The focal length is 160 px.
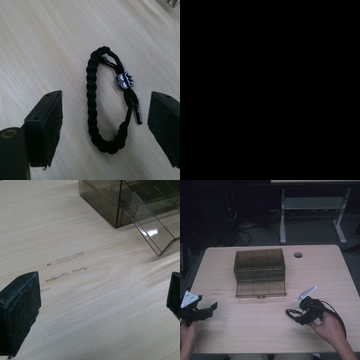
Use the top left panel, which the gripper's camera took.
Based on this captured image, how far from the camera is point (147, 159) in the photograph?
134 mm

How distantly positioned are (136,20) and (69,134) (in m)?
0.125

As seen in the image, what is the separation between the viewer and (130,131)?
0.456ft

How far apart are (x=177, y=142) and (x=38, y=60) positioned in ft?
0.424

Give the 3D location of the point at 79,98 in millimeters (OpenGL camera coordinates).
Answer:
(-9, -7, -145)

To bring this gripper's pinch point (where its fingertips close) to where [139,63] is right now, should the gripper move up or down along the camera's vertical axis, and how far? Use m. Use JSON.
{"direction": "up", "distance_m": 0.031}

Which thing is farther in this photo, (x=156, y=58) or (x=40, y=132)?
(x=156, y=58)

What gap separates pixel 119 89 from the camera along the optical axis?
146 mm

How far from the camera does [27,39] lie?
0.157m

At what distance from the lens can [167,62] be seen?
15.1cm

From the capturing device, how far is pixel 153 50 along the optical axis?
0.153 m

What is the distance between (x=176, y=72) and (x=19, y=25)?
15.7 cm

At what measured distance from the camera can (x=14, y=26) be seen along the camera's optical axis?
161 millimetres

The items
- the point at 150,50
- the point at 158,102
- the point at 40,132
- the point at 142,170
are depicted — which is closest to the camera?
the point at 40,132

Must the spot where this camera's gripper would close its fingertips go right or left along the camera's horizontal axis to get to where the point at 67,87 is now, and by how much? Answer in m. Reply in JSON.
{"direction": "left", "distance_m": 0.029}

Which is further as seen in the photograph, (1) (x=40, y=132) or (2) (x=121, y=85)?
(2) (x=121, y=85)

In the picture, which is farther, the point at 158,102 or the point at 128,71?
the point at 128,71

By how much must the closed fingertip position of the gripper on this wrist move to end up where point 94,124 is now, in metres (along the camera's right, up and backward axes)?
(-0.005, -0.021, -0.020)

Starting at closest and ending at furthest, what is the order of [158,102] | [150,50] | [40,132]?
[40,132] < [158,102] < [150,50]

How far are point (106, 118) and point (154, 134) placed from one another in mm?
52

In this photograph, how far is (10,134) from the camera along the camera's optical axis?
65 mm

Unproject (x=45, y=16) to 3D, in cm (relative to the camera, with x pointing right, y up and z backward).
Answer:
(-4.5, 7.4, -16.2)

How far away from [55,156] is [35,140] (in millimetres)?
77

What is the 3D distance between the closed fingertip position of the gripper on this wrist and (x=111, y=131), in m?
0.041

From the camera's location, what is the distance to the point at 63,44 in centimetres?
15.6

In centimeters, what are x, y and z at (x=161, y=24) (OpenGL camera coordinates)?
(7.0, 6.4, -15.9)
